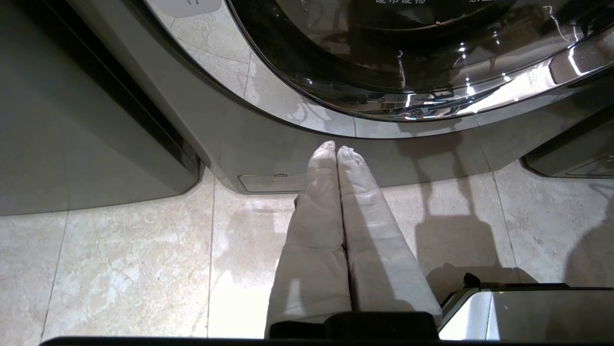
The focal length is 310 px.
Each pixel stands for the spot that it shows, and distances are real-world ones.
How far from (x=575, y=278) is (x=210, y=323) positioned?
0.776 metres

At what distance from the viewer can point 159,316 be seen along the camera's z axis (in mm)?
643

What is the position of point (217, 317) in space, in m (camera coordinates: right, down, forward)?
(-0.187, 0.292, 0.642)

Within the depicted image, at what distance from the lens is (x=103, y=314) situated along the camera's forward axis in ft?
2.122

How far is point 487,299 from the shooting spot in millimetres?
411

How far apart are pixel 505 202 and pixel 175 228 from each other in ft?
2.479

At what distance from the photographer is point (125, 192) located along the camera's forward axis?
635 mm

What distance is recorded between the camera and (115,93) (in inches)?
15.61

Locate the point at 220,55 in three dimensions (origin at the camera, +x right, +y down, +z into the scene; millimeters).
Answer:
(-75, -103, 268)

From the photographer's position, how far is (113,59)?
1.232 feet

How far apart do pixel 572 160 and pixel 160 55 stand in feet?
2.543

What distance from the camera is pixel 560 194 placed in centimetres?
72.7

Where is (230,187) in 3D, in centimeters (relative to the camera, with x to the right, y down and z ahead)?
(-16.9, 2.6, 67.9)

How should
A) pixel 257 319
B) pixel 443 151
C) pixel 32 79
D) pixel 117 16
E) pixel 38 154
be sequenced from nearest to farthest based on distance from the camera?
pixel 117 16
pixel 32 79
pixel 38 154
pixel 443 151
pixel 257 319

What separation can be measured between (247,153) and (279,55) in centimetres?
22.7

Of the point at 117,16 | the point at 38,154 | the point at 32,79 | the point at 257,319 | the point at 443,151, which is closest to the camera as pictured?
the point at 117,16

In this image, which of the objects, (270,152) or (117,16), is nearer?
(117,16)

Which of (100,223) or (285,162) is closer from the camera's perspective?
(285,162)

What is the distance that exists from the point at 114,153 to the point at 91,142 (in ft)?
0.130

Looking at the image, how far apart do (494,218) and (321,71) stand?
1.950 feet

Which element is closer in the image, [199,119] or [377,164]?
[199,119]

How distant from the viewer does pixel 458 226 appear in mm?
701

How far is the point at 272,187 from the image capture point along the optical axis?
25.89 inches
